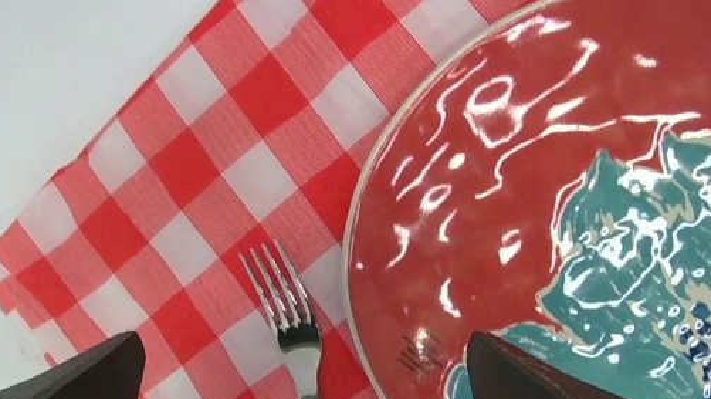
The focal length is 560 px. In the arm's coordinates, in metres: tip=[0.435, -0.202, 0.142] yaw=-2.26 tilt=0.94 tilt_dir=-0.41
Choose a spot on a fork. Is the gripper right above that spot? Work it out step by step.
Fork: at (287, 307)
Going straight down, the gripper lands at: (388, 320)
Gap right in the picture ≈ -0.054 m
Gap up in the picture ≈ 0.005 m
Picture right, in the arm's axes = (cos(yaw), sin(yaw)) = (cos(-2.26), sin(-2.26)) = (-0.636, -0.772)
Picture up, in the arm's axes = (-sin(yaw), cos(yaw)) = (0.772, -0.636)
Move = gap right * picture right + gap up * picture up = -0.054 * (-0.636, -0.772) + 0.005 * (0.772, -0.636) = (0.038, 0.039) m
Goal = tip + move = (0.435, -0.202) + (0.038, 0.039) = (0.473, -0.163) m
Length of the move = sqrt(0.038^2 + 0.039^2) = 0.054 m
Lined up (within 0.02 m)? 0.054 >= 0.02, so no
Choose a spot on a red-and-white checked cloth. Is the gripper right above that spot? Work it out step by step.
Red-and-white checked cloth: at (237, 151)
Going straight down, the gripper lands at: (388, 320)
Gap right in the picture ≈ -0.080 m
Gap up in the picture ≈ 0.084 m
Picture right, in the arm's axes = (cos(yaw), sin(yaw)) = (cos(-2.26), sin(-2.26)) = (-0.636, -0.772)
Picture up, in the arm's axes = (-sin(yaw), cos(yaw)) = (0.772, -0.636)
Move = gap right * picture right + gap up * picture up = -0.080 * (-0.636, -0.772) + 0.084 * (0.772, -0.636) = (0.116, 0.008) m
Goal = tip + move = (0.435, -0.202) + (0.116, 0.008) = (0.551, -0.194) m
Length of the move = sqrt(0.116^2 + 0.008^2) = 0.116 m
Lined up (within 0.02 m)? 0.116 >= 0.02, so no
